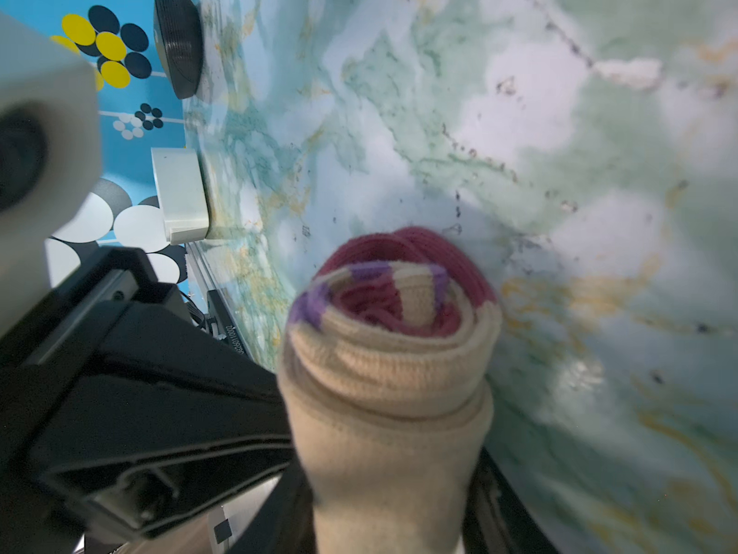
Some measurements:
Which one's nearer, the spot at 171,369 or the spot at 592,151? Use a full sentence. From the camera's viewpoint, the closer of the spot at 171,369 and the spot at 592,151 is the spot at 592,151.
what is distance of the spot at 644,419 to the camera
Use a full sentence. Measured from the camera, the spot at 644,419 is 5.7 cm away.
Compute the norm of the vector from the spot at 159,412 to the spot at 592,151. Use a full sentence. Measured point to point, the spot at 159,412 and the spot at 592,151 are 11.7 cm apart.
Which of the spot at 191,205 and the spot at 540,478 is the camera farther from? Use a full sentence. Between the spot at 191,205 and the spot at 540,478, the more distant from the lens is the spot at 191,205.
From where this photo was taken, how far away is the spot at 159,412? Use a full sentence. Looking through the camera, the spot at 159,412 is about 8.6 cm away.
